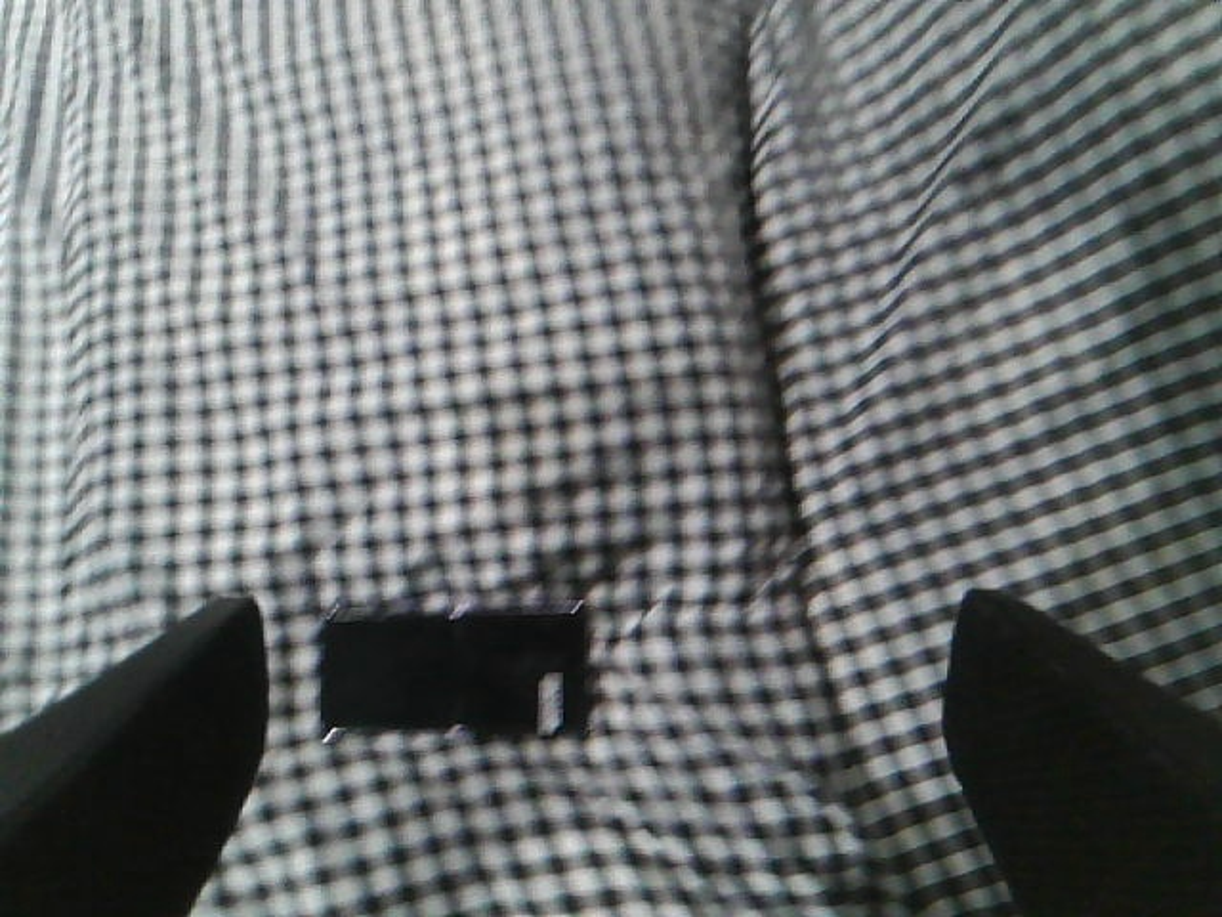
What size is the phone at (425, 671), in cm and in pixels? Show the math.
Real size ≈ 16.4 cm
Opposite edges: (317, 675), (588, 667)
Size in pixels = √((588 - 317)² + (675 - 667)²) = 271 px
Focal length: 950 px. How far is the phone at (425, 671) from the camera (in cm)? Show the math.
Distance = focal length · real size / size in pixels = 950 · 16.4 / 271 = 57.5 cm
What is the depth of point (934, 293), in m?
0.613
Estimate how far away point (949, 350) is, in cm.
60.4
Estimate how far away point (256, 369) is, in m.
0.606
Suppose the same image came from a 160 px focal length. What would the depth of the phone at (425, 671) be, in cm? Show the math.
Distance = focal length · real size / size in pixels = 160 · 16.4 / 271 = 9.7 cm
